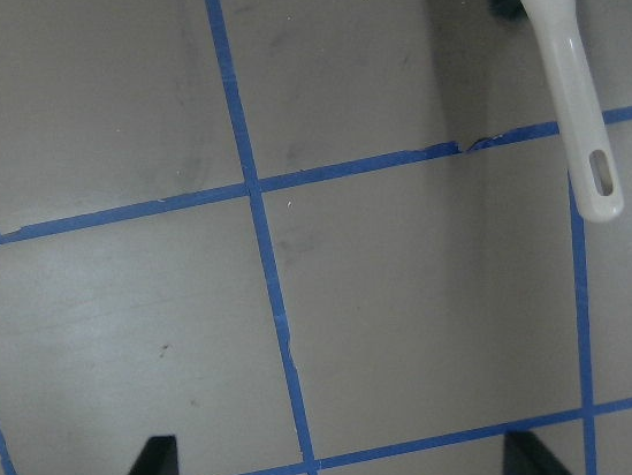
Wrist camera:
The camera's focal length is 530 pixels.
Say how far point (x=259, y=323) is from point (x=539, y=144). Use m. 0.250 m or so.
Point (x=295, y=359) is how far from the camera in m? Depth: 0.424 m.
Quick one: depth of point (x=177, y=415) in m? I'd estimate 0.429 m.
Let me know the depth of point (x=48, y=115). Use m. Its depth is about 0.371 m.
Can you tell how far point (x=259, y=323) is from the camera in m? 0.416 m from the camera.
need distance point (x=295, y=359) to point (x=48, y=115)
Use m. That's roughly 0.256 m.
